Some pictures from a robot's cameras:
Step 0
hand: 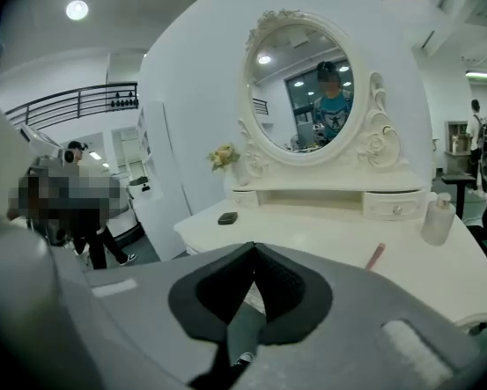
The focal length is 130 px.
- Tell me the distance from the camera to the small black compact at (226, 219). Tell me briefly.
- Around 50.0 centimeters.
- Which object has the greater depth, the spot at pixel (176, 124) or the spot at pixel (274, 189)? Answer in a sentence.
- I think the spot at pixel (176, 124).
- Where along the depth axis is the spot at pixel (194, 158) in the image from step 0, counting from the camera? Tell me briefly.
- Close to 115.1 centimeters.
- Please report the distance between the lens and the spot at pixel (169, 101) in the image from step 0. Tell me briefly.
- Roughly 116.0 centimeters from the viewpoint.
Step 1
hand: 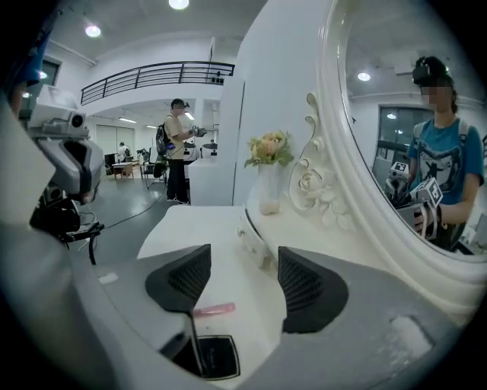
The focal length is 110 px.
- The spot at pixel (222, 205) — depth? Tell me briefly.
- About 163.5 centimeters.
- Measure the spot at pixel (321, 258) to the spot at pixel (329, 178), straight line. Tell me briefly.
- Around 20.6 centimeters.
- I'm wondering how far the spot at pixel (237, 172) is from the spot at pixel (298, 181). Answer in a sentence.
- I get 117.0 centimeters.
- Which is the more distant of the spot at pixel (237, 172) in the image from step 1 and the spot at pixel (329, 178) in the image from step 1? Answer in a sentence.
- The spot at pixel (237, 172) in the image from step 1 is the more distant one.
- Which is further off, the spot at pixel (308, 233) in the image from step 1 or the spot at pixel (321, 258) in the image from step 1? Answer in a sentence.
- The spot at pixel (308, 233) in the image from step 1, it's more distant.
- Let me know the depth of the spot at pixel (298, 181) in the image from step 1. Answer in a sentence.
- It's about 29.5 centimeters away.
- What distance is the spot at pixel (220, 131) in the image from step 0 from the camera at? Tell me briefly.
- Close to 79.2 centimeters.
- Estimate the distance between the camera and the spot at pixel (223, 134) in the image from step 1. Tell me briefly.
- 129.4 centimeters.
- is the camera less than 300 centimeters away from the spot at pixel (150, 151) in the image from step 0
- yes
